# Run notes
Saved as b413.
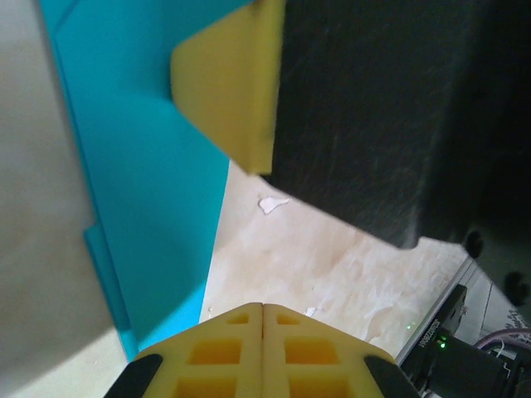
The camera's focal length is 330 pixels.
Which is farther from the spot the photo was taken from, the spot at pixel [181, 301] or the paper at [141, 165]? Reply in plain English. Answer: Between the paper at [141, 165] and the spot at pixel [181, 301], the one that lies farther from the camera is the spot at pixel [181, 301].
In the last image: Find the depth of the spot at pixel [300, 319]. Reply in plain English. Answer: The spot at pixel [300, 319] lies at roughly 8.1 centimeters from the camera.
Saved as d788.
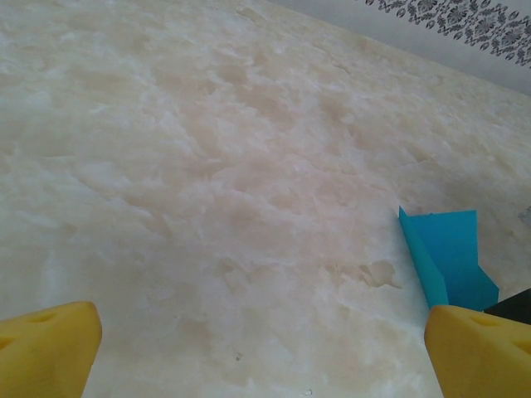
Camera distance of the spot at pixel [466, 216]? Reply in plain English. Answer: The distance from the camera to the spot at pixel [466, 216] is 34.4 centimeters.
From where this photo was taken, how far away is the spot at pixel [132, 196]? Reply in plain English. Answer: Measured from the camera, the spot at pixel [132, 196] is 27.2 centimeters away.
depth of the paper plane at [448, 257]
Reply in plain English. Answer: The estimated depth of the paper plane at [448, 257] from the camera is 33.5 centimeters.
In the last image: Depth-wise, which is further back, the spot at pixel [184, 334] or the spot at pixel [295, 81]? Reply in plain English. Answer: In terms of distance to the camera, between the spot at pixel [184, 334] and the spot at pixel [295, 81] the larger belongs to the spot at pixel [295, 81].
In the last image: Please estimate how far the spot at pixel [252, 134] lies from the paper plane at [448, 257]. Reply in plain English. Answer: As the crow flies, the spot at pixel [252, 134] to the paper plane at [448, 257] is 24.2 centimeters.
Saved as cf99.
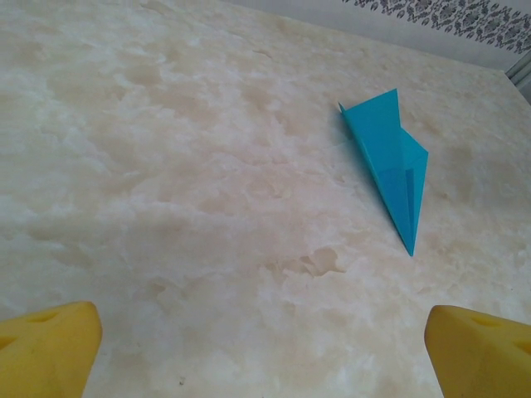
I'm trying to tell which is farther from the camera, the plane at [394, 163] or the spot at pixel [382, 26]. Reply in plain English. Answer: Of the plane at [394, 163] and the spot at pixel [382, 26], the more remote from the camera is the spot at pixel [382, 26].
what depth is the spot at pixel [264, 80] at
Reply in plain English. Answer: Along the camera's viewing axis, the spot at pixel [264, 80] is 42.6 centimeters out.
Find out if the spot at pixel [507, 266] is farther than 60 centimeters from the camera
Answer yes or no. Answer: No
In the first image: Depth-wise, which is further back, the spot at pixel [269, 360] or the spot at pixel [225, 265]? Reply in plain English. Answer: Of the pair the spot at pixel [269, 360] and the spot at pixel [225, 265], the one farther out is the spot at pixel [225, 265].
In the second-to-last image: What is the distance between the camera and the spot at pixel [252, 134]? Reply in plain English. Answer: Looking through the camera, the spot at pixel [252, 134] is about 35.1 centimeters away.
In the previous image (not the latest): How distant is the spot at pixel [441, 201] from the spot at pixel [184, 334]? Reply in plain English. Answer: A string stretched from the spot at pixel [184, 334] to the spot at pixel [441, 201] would measure 33.0 centimeters.
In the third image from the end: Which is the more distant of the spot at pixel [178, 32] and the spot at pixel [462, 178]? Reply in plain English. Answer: Between the spot at pixel [178, 32] and the spot at pixel [462, 178], the more distant from the lens is the spot at pixel [178, 32].
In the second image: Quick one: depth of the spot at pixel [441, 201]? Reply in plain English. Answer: The spot at pixel [441, 201] lies at roughly 39.1 centimeters from the camera.
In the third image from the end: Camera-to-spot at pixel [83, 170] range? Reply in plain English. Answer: The spot at pixel [83, 170] lies at roughly 7.7 centimeters from the camera.
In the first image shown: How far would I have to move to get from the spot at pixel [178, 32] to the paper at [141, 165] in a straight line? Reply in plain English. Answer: The Euclidean distance from the spot at pixel [178, 32] to the paper at [141, 165] measures 3.6 centimeters.
